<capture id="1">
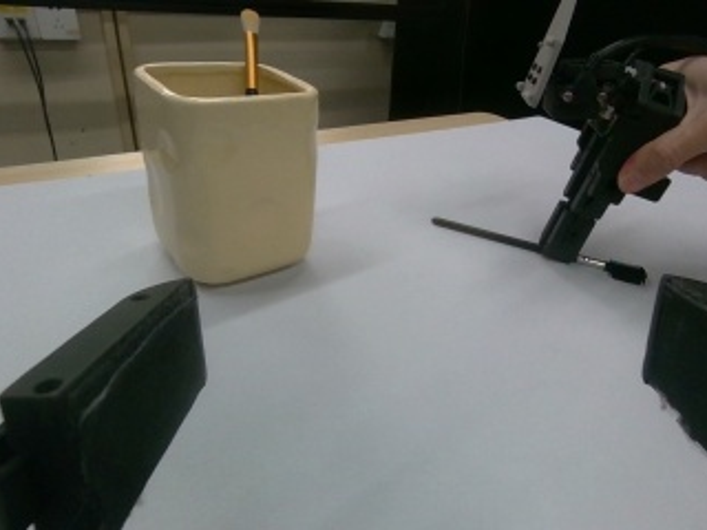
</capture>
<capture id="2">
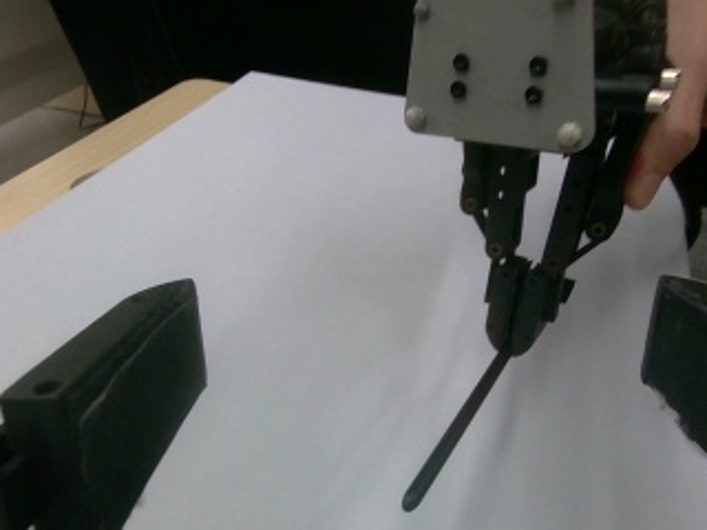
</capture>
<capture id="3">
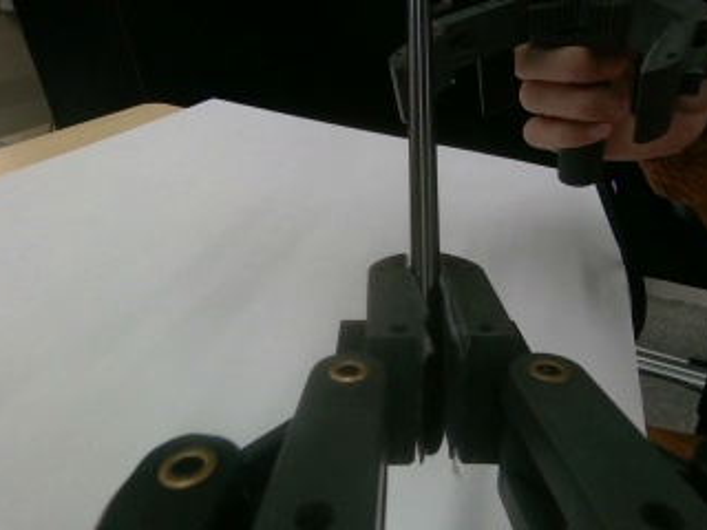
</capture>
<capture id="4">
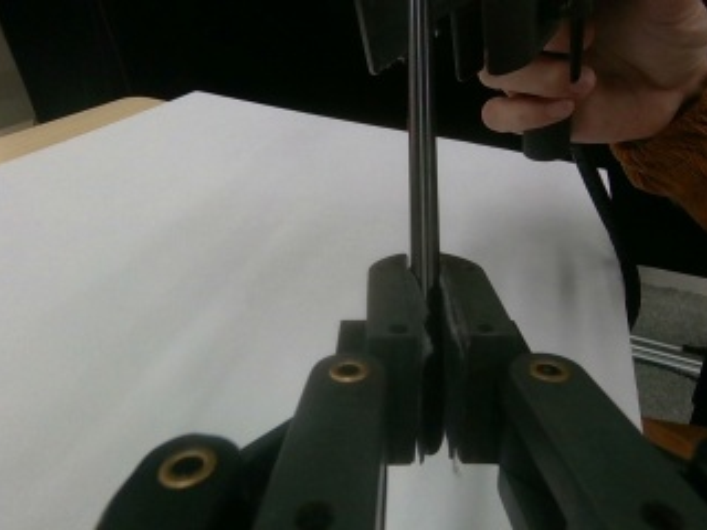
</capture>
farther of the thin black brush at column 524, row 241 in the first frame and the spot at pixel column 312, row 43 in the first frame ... The spot at pixel column 312, row 43 in the first frame
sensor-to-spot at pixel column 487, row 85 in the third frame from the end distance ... 12.8cm
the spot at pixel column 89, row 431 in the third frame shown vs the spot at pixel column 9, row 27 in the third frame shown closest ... The spot at pixel column 89, row 431 in the third frame shown
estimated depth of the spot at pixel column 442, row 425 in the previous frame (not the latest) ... 8.3cm
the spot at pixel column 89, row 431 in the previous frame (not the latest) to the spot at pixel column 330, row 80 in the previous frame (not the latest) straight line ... 103.0cm
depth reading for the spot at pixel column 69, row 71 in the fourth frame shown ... 124.7cm
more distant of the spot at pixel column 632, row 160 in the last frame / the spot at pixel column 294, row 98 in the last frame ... The spot at pixel column 294, row 98 in the last frame
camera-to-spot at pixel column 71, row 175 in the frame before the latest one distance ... 41.8cm
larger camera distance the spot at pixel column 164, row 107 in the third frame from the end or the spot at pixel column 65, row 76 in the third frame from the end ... The spot at pixel column 65, row 76 in the third frame from the end
